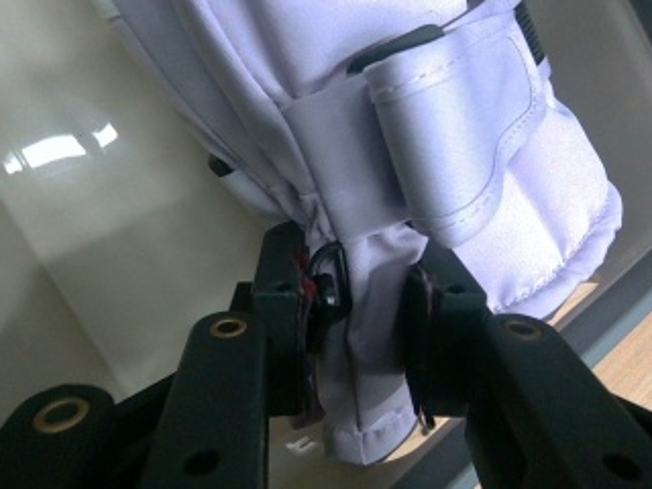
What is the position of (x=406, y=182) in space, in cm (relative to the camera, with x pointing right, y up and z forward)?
(1.4, 1.1, 7.7)

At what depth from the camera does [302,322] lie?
8.0cm

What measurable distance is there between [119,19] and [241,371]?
2.61 inches

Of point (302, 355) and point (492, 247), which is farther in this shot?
point (492, 247)

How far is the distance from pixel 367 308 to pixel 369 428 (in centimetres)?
2.6

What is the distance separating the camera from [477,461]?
2.88 inches

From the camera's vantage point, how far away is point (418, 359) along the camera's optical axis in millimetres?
82

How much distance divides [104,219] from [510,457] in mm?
136

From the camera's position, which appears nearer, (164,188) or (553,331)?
(553,331)

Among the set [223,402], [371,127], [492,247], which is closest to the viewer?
[223,402]

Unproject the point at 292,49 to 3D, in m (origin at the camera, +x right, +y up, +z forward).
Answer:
(-0.006, 0.033, 0.075)

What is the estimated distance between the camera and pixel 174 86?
0.276 ft

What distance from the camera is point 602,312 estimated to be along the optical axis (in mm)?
108

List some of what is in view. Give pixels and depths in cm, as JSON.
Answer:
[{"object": "cuff fabric", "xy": [365, 337], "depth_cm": 8.6}]

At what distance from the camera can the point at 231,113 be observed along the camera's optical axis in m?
0.09

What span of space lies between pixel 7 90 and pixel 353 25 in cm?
12.5

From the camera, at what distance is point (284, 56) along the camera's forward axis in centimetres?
7.6

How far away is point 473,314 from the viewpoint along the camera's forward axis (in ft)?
0.25
